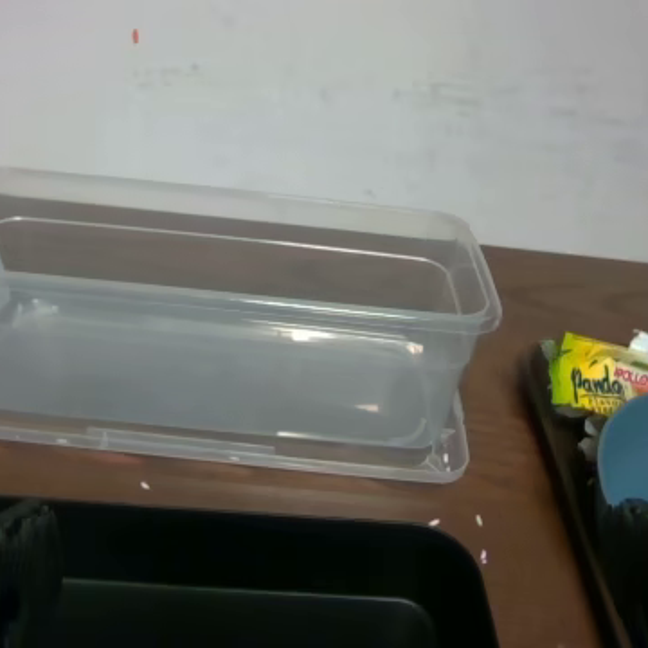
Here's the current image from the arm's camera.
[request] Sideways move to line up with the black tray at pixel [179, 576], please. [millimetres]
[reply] 65 mm to the left
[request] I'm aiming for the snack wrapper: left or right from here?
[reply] right
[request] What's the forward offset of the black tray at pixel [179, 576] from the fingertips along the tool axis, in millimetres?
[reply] 110 mm
